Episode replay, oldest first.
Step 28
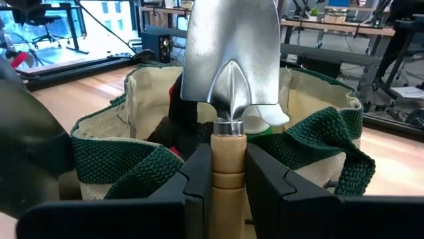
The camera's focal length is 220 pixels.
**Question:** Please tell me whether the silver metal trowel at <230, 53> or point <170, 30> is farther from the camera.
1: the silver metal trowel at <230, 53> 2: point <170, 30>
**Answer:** 2: point <170, 30>

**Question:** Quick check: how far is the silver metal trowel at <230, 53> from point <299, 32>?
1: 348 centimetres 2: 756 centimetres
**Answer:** 1: 348 centimetres

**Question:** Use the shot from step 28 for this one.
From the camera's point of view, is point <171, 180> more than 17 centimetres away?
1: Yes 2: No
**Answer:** 2: No

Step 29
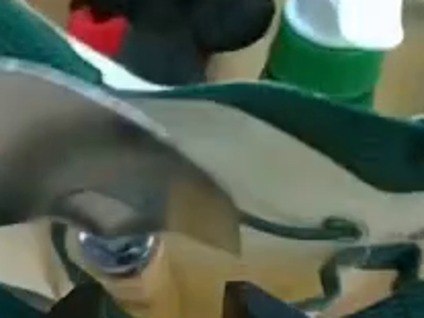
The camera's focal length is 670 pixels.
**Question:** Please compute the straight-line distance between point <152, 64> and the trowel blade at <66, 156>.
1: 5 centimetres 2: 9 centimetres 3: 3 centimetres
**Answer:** 2: 9 centimetres

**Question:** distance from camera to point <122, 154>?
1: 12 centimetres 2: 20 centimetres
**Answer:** 1: 12 centimetres

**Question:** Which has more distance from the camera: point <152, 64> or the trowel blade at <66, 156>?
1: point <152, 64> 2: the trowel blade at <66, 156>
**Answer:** 1: point <152, 64>

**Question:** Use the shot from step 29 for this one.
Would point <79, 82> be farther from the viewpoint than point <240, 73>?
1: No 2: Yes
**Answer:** 1: No

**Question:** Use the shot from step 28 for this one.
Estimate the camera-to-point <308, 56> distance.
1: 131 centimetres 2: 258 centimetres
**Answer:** 2: 258 centimetres

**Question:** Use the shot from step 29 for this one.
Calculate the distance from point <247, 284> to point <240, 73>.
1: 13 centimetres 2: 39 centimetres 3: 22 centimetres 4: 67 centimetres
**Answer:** 1: 13 centimetres

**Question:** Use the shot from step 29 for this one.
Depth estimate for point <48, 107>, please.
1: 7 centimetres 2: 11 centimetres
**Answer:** 2: 11 centimetres

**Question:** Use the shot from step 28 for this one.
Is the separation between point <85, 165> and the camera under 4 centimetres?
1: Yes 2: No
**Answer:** 2: No

